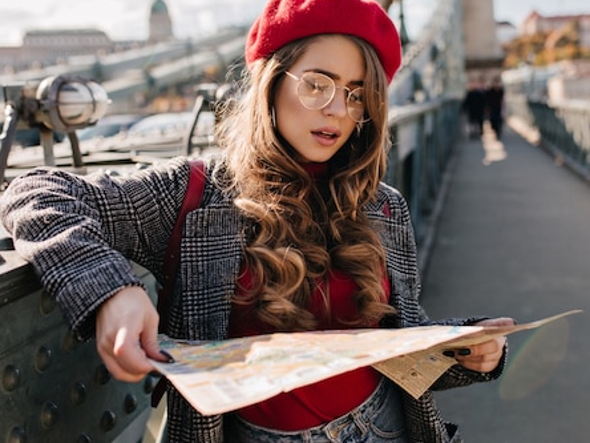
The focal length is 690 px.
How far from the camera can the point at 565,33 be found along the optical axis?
7651 centimetres

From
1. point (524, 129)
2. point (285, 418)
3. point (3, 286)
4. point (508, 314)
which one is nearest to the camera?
point (3, 286)

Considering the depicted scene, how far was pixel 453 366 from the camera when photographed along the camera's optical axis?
126 centimetres

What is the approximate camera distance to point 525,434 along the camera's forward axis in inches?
99.3

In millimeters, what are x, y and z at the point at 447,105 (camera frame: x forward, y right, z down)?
(10398, 2329, -1770)

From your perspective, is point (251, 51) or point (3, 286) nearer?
point (3, 286)

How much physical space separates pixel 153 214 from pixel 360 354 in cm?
44

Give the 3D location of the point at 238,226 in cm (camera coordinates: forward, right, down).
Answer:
(117, -9, 1)

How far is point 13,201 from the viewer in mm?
1066

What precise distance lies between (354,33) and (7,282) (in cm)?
67

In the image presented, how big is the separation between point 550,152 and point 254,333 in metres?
12.2

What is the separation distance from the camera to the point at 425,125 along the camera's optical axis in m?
5.45

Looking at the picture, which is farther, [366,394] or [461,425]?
[461,425]

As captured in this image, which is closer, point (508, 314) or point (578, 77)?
point (508, 314)

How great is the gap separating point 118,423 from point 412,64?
528 centimetres

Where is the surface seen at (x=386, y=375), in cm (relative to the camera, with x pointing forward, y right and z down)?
(116, 15, 26)

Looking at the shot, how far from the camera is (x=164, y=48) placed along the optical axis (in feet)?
78.9

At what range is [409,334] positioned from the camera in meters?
1.00

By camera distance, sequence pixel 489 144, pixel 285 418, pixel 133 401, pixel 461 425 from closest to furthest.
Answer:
pixel 285 418 < pixel 133 401 < pixel 461 425 < pixel 489 144

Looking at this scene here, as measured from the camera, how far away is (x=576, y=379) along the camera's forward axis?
2910 mm

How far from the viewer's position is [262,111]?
1.22 m

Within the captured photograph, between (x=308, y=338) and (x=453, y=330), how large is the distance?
207 mm

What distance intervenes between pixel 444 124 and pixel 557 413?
285 inches
